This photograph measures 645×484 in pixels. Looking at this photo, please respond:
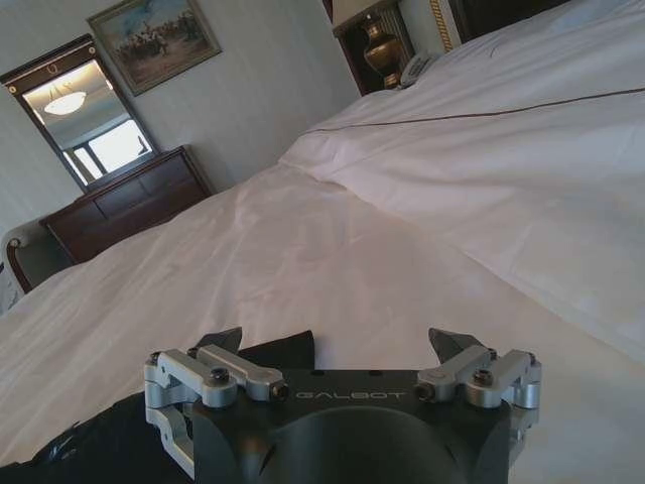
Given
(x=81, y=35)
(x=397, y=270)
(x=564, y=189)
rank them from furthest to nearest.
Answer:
1. (x=81, y=35)
2. (x=397, y=270)
3. (x=564, y=189)

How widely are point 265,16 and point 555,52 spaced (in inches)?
127.91

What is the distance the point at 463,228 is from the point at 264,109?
330.8 cm

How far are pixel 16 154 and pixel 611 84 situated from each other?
12.545 feet

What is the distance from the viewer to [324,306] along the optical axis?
39.8 centimetres

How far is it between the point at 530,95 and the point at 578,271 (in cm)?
27.1

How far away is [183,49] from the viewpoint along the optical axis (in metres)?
3.132

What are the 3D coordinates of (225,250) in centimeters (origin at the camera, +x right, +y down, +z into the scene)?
(-17.0, 0.8, 73.1)

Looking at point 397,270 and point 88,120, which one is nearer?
point 397,270

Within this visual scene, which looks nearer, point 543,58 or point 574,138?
point 574,138

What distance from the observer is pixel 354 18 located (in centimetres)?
209.4

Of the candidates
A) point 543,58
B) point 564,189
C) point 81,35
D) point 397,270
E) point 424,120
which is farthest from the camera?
point 81,35

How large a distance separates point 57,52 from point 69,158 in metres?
0.777

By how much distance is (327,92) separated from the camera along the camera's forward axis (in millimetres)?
3447

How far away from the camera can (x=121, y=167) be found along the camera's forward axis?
3203mm

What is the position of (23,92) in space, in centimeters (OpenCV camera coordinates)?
(-221.7, -116.6, 295.9)

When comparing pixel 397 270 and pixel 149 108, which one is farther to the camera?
pixel 149 108

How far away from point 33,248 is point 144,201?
816 millimetres

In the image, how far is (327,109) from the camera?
3.484 meters

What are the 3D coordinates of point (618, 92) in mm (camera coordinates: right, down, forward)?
(235, -120, 305)

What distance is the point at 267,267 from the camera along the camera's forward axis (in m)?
0.576

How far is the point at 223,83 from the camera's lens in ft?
10.702

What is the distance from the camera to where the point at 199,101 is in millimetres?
3259
